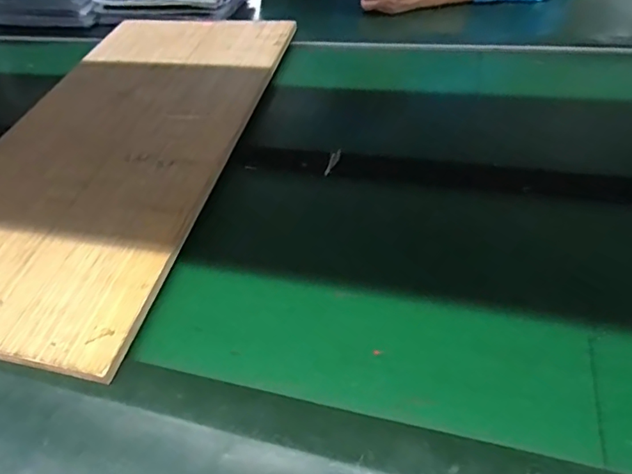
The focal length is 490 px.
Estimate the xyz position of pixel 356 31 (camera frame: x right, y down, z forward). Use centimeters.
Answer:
(6.9, -37.2, 93.6)

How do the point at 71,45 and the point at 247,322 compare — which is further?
the point at 71,45

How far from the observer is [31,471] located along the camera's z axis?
35.3 cm

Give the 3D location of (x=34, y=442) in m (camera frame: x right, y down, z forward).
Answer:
(-0.233, 0.171, 0.367)

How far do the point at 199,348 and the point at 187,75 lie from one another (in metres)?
0.462

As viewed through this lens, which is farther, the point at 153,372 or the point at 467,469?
the point at 153,372

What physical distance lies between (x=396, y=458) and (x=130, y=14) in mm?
910

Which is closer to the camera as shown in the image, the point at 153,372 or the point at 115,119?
the point at 153,372

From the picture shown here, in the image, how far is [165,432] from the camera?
0.370m

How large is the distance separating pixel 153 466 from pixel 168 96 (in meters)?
0.523

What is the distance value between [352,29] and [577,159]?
0.449 m

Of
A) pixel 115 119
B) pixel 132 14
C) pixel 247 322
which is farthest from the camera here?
pixel 132 14

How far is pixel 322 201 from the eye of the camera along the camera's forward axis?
24.22 inches

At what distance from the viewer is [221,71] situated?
29.41 inches

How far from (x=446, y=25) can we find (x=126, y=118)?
598 millimetres

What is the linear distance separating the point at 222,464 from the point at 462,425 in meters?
0.187

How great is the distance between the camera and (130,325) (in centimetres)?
42.9

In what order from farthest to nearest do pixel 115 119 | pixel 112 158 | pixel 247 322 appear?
1. pixel 115 119
2. pixel 112 158
3. pixel 247 322

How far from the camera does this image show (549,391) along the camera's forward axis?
15.81 inches

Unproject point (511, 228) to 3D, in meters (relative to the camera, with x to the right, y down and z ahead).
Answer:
(0.227, -0.008, 0.608)

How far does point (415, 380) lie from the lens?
1.356ft

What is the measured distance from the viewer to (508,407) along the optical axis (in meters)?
0.391

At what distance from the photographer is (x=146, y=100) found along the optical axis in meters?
0.703
